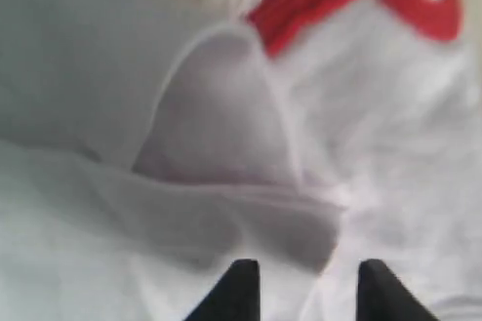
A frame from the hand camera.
Query: Estimate the gripper-frame move that brings the fingertips to the white cloth at pixel <406, 162>.
A) 0.9 in to the left, 1.2 in up, 0.5 in forward B) 0.9 in to the right, 1.2 in up, 0.5 in forward C) 0.9 in to the right, 1.2 in down, 0.5 in forward D) 0.9 in to the left, 1.2 in down, 0.5 in forward
Result: B) 0.9 in to the right, 1.2 in up, 0.5 in forward
